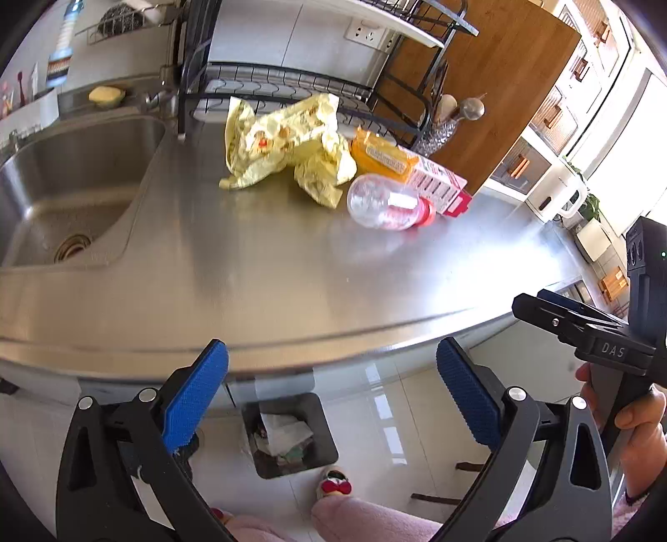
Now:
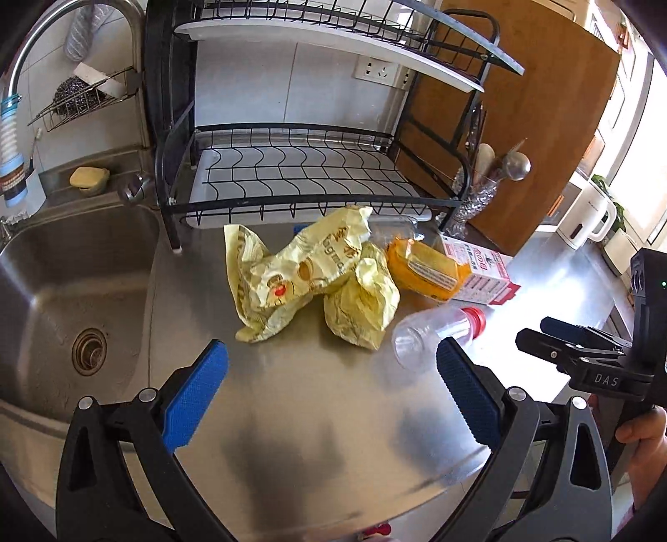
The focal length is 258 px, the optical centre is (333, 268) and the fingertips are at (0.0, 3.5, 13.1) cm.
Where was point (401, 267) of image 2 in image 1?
[360, 153]
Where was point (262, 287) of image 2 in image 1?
[250, 136]
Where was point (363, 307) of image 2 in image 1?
[325, 162]
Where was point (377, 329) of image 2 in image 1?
[334, 182]
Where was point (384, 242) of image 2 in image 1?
[349, 138]
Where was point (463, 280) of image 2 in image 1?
[412, 168]
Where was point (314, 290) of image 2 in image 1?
[288, 150]
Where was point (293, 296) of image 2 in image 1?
[272, 149]
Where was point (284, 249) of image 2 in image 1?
[271, 114]
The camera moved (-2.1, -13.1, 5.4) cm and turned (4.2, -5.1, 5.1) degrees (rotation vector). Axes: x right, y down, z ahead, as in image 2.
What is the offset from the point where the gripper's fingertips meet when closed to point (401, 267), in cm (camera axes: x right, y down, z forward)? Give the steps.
In image 1: (360, 153)
Lens distortion: too large to triangulate
Estimated depth ≈ 26.3 cm
Right of the camera ≈ 7.1 cm
Down from the camera ≈ -0.1 cm
Offset = (right, down, depth) - fingertips = (7.1, -0.1, 26.3) - (0.0, 3.5, 13.1) = (7.1, -3.6, 13.2) cm
If I closed now, would that point be between the fingertips? no
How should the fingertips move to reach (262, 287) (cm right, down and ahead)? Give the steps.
In image 1: (250, 136)
Lens distortion: too large to triangulate
Estimated depth ≈ 20.5 cm
Right of the camera ≈ -5.8 cm
Down from the camera ≈ 1.6 cm
Offset = (right, down, depth) - fingertips = (-5.8, 1.6, 20.5) - (0.0, 3.5, 13.1) = (-5.8, -1.9, 7.4) cm
If I closed now, would that point be between the fingertips? no
